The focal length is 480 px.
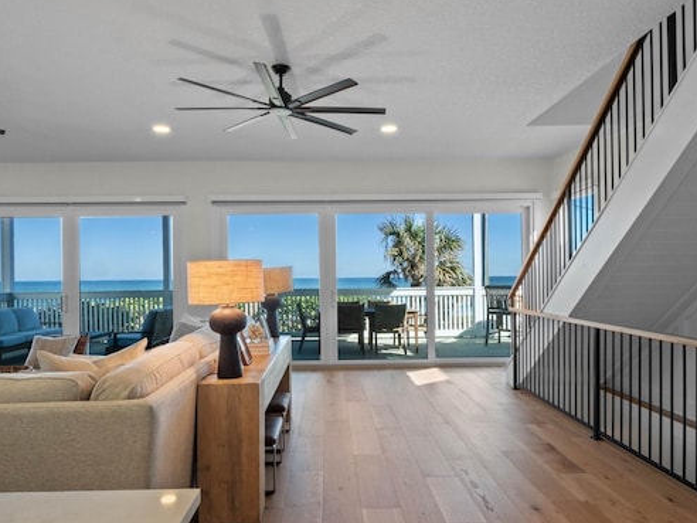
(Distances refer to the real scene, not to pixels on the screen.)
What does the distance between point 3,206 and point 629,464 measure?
7090 millimetres

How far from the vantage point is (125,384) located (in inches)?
79.4

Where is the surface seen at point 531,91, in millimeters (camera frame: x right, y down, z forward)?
(1487, -1375, 3977)

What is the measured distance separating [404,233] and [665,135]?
3745 mm

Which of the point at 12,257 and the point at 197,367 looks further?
the point at 12,257

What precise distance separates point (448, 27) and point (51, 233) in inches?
218

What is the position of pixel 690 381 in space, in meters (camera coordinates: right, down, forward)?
(3.22, 1.14, 4.56)

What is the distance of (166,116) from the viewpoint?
446 centimetres

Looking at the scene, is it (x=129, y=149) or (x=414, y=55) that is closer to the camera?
(x=414, y=55)

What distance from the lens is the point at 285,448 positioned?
338cm

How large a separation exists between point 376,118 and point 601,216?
2170 millimetres

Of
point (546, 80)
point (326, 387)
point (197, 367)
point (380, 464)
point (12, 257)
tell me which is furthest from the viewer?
point (12, 257)

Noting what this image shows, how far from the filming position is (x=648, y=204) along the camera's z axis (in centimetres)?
294

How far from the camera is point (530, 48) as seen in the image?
10.6ft

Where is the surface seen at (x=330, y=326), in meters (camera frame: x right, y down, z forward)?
(-0.24, 0.86, 6.27)

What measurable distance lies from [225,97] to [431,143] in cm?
247

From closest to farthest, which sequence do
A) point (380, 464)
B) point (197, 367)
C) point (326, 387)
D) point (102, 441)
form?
point (102, 441), point (197, 367), point (380, 464), point (326, 387)

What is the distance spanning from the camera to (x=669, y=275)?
385 centimetres

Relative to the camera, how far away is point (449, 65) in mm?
3480

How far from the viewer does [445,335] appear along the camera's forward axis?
6421 millimetres

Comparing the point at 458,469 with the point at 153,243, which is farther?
the point at 153,243

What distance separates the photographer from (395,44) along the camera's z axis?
314 centimetres

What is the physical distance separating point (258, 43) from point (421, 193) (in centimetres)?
356
